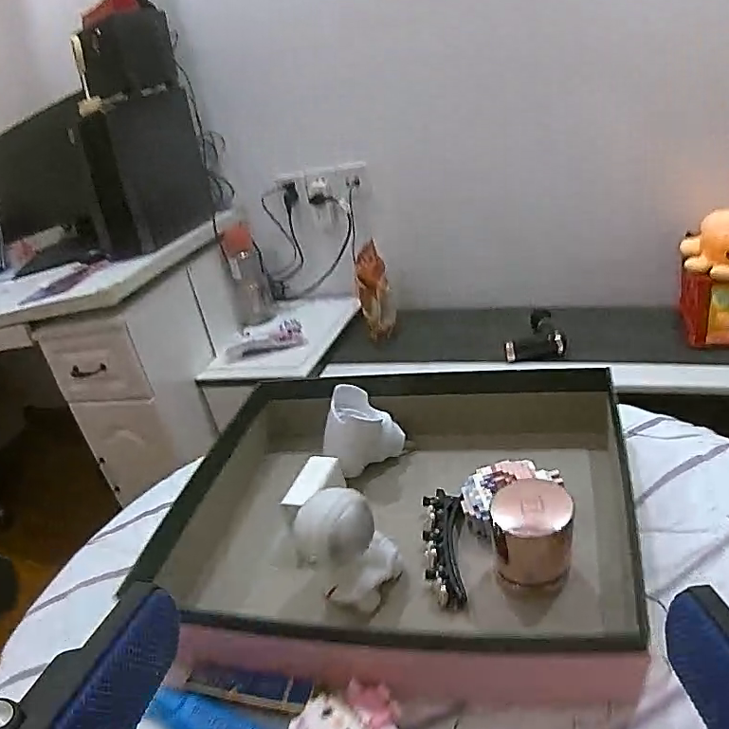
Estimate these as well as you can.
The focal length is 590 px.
Query: The location of the box seen at (721, 312): how do I move the copper cylinder seen at (532, 513) there, using the camera's left/right, up/down and forward/back? Answer in mm. Count right and up and forward as positive.
Result: (573, 282, 786)
Query: Is the copper cylinder narrow enough relative to a 20 mm gripper opening? True or false?
Result: False.
